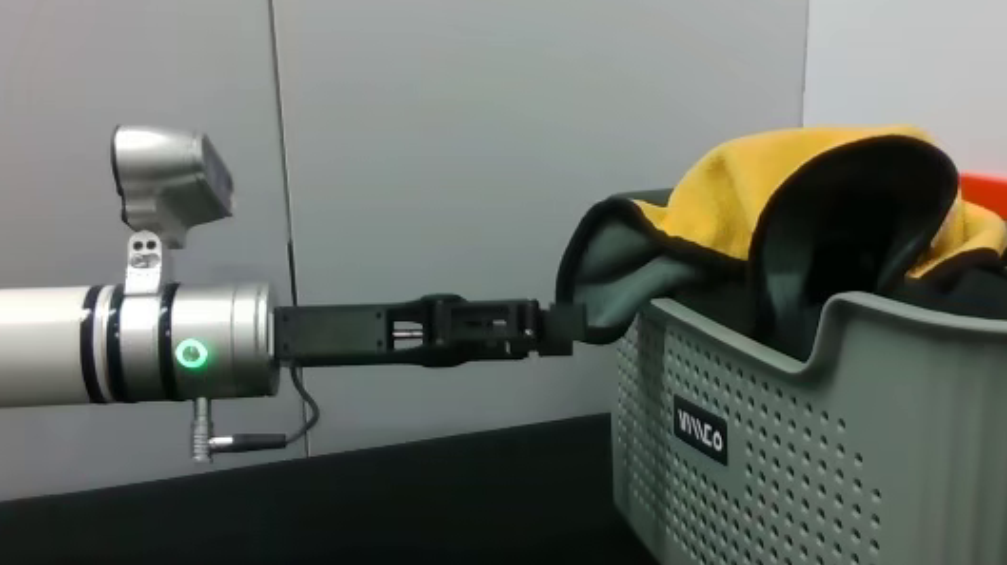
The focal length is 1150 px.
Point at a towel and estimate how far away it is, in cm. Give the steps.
Location: (792, 225)
Edges: (585, 336), (948, 161)
Apparent size = sqrt((948 - 585)^2 + (336 - 161)^2) = 403 px
Physical size ≈ 18.6 cm
Distance = focal length * physical size / apparent size = 1150 * 18.6 / 403 = 53.1 cm
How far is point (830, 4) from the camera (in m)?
0.84
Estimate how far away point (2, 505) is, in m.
0.71
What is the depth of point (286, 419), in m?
0.80
